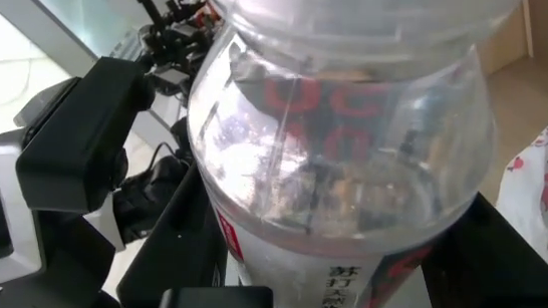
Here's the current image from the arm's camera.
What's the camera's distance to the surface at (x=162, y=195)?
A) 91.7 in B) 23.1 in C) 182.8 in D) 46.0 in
B)
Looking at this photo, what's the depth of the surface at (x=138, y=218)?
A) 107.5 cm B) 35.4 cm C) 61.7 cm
C)
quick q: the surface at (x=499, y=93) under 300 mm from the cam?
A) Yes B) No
B)
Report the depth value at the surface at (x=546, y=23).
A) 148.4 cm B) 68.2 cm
B)
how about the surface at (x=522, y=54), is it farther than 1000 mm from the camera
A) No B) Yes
A)
